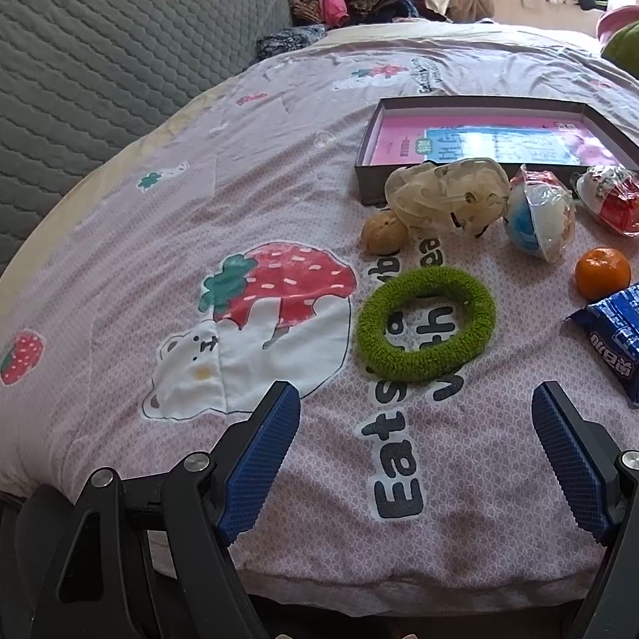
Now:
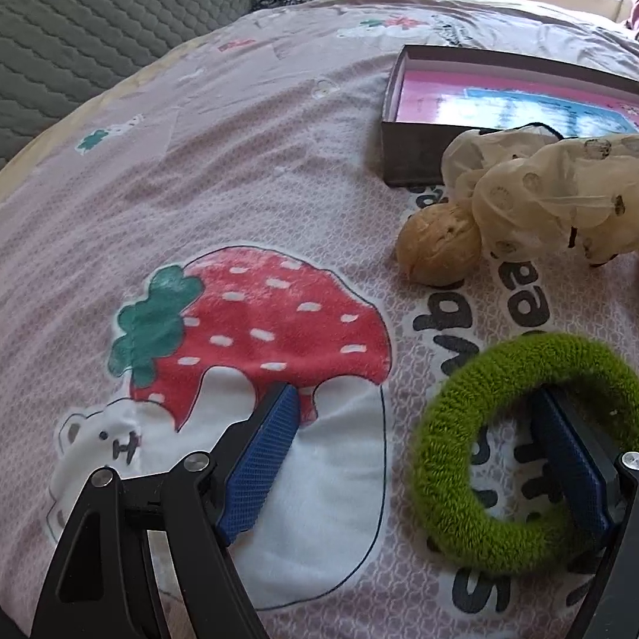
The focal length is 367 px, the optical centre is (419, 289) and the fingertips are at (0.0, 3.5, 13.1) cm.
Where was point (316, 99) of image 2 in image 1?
[318, 148]
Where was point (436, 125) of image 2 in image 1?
[388, 166]
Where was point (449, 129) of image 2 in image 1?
[396, 167]
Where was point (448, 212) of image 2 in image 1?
[386, 214]
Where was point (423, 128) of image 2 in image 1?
[382, 168]
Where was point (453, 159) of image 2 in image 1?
[390, 185]
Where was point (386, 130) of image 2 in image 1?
[358, 171]
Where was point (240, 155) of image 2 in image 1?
[269, 190]
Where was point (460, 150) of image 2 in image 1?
[393, 180]
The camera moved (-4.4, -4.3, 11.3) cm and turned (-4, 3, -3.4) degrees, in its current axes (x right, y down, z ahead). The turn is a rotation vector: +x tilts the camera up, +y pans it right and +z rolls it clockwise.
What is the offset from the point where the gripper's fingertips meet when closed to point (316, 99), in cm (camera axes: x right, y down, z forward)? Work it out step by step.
Same point in image 1: (318, 148)
Lens distortion: too large to triangulate
Depth ≈ 26.5 cm
Right of the camera ≈ -8.5 cm
Down from the camera ≈ -15.7 cm
From the fingertips = (right, down, depth) − fingertips = (-8.5, -15.7, 26.5) − (0.0, 3.5, 13.1) = (-8.5, -19.2, 13.4) cm
Between the fingers? no
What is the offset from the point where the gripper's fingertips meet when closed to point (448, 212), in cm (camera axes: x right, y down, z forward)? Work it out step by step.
Same point in image 1: (386, 214)
Lens distortion: small
Corrected for the turn = (386, 214) rotated by (4, -3, 3.4) degrees = (371, 184)
Parallax in x = 371 − 448 = -77 px
Pixels from centre = 371 − 419 = -48 px
Depth = (focal length × move right − pixels from centre × move ahead) ÷ parallax = (367 × (-4.4) − (-48) × 11.3) ÷ (-77) = (-1614.8 − (-542.4)) ÷ (-77) = -1072.4 ÷ (-77) = 13.9 cm
Right of the camera = (x − centre x) × depth ÷ focal length = (448 − 419) × 13.9 ÷ 367 = 1.1 cm
Down from the camera = (y − centre y) × depth ÷ focal length = (212 − 289) × 13.9 ÷ 367 = -2.9 cm
From the fingertips = (right, down, depth) − fingertips = (1.1, -2.9, 13.9) − (0.0, 3.5, 13.1) = (1.1, -6.4, 0.8) cm
Between the fingers? no
